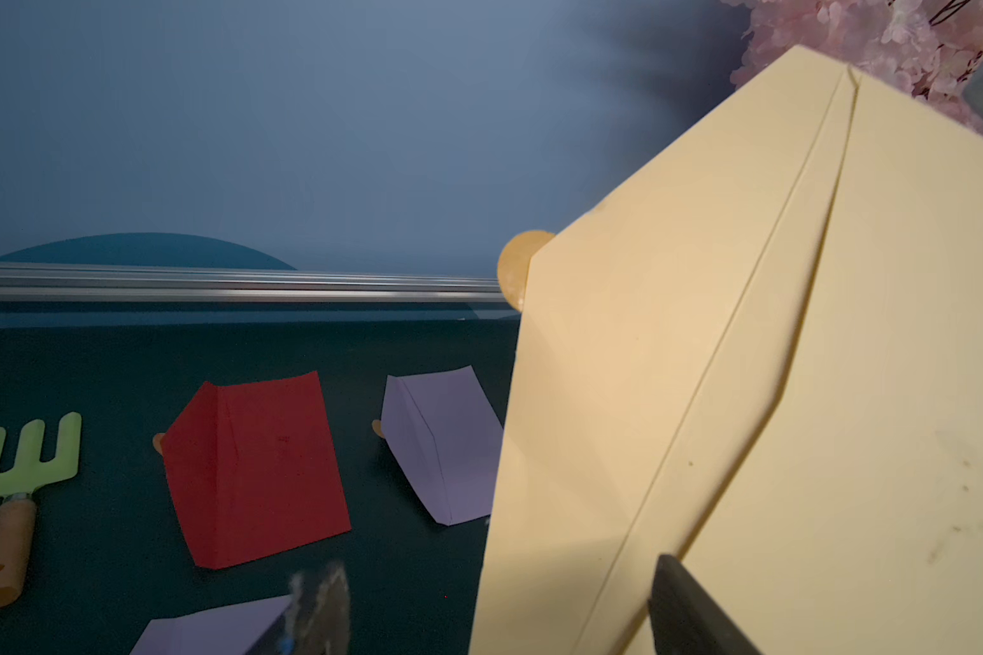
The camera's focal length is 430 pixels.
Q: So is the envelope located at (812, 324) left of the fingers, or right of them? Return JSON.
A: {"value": "right"}
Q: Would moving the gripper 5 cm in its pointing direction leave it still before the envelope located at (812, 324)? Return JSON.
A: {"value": false}
